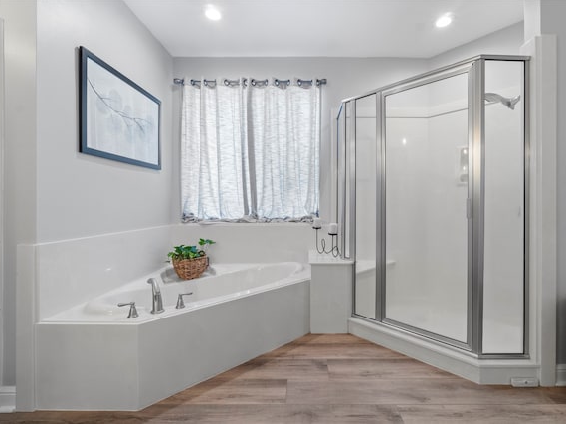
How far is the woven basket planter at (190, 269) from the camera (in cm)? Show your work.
Opposite edges: (173, 269), (208, 265)
Real size ≈ 30.9 cm
Size in pixels = √((208 - 173)² + (269 - 265)²) = 35 px
Focal length ≈ 310 px
Distance = focal length · real size / size in pixels = 310 · 30.9 / 35 = 273.7 cm
